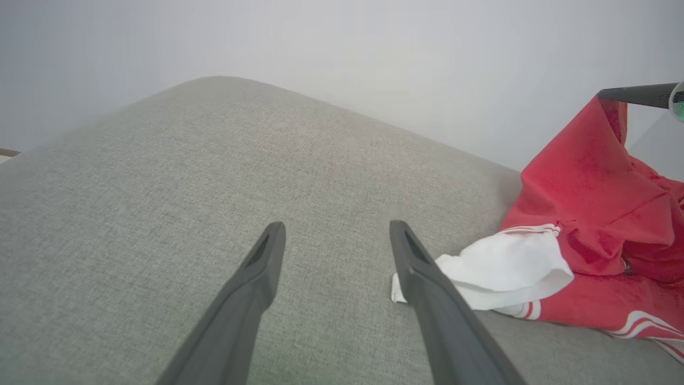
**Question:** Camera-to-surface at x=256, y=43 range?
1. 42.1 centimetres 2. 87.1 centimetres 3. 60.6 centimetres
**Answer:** 3. 60.6 centimetres

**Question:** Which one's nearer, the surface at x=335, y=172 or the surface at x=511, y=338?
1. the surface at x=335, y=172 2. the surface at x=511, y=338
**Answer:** 2. the surface at x=511, y=338

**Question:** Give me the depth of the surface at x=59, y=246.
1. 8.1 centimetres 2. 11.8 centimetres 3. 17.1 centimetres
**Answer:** 3. 17.1 centimetres

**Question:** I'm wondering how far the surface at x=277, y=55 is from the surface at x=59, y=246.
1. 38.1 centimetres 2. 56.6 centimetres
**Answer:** 2. 56.6 centimetres

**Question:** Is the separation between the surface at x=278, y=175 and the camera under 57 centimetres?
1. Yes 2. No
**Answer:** 1. Yes

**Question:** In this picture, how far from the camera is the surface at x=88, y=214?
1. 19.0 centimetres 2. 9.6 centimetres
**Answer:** 1. 19.0 centimetres

